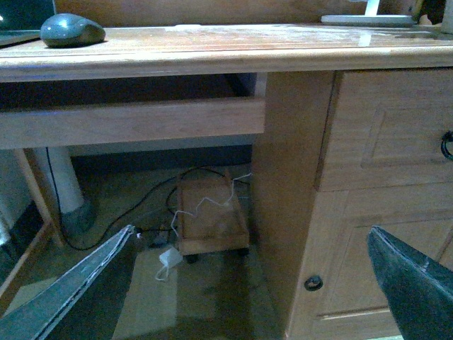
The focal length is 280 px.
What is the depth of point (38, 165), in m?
1.019
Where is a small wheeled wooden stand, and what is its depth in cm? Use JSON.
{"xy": [210, 220], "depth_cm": 109.0}
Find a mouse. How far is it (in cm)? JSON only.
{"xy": [73, 30], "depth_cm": 37.7}
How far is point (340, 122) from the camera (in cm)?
41.1
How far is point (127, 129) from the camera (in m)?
0.342
